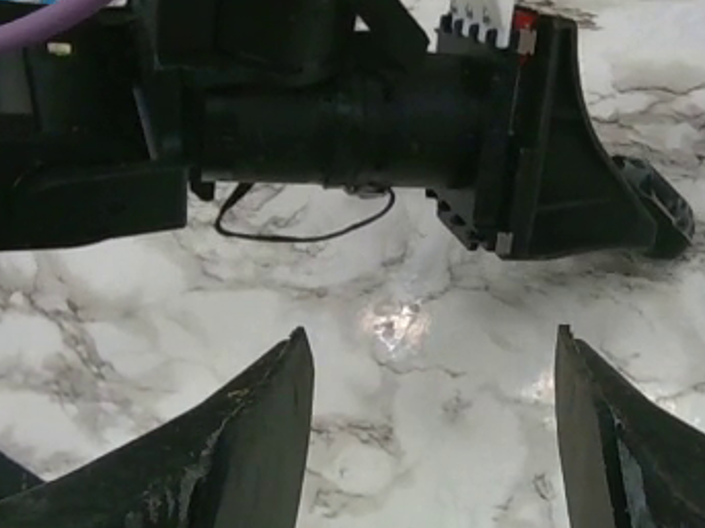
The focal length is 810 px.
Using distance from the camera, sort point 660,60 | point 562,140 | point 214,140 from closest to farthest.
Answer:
point 214,140 < point 562,140 < point 660,60

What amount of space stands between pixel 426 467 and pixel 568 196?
164 mm

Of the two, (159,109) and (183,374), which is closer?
(159,109)

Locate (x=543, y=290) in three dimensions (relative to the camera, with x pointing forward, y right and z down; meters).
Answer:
(0.418, 0.101, 0.014)

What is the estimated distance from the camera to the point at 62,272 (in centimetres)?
58.3

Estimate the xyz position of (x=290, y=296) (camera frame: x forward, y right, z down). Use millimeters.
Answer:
(490, -35, 19)

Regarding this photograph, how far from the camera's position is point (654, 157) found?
41.4 cm

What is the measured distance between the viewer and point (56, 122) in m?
0.268

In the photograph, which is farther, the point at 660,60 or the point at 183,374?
the point at 183,374

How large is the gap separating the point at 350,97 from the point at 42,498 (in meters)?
0.228

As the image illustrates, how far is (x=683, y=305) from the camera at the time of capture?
38.1 cm

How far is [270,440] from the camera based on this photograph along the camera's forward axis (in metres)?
0.122

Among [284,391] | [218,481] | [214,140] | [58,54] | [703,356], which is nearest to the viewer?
[218,481]

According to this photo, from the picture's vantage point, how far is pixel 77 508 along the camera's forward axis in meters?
0.082

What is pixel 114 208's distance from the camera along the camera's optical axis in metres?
0.282

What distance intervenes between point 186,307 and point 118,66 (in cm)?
26.0

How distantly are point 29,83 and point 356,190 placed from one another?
12.2 cm

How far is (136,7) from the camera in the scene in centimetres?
27.6

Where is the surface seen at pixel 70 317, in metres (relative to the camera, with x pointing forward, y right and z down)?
(0.564, -0.185, 0.035)

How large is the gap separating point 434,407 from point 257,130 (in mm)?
194

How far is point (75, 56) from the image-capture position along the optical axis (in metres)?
0.273

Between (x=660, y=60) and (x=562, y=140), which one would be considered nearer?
(x=562, y=140)

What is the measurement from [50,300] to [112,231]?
319 millimetres
